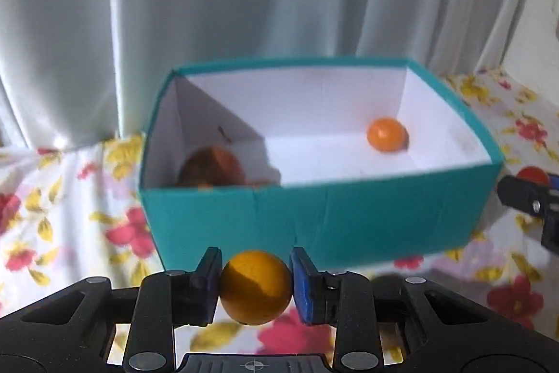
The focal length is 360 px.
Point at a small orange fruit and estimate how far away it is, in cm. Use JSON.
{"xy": [387, 135], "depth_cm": 41.0}
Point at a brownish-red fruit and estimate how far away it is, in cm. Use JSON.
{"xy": [211, 167], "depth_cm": 33.7}
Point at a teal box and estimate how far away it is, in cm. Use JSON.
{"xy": [329, 223], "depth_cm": 25.7}
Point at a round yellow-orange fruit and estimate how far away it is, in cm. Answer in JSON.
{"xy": [255, 293], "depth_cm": 11.9}
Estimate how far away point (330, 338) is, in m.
0.254
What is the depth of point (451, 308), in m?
0.077
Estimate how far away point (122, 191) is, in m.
0.393
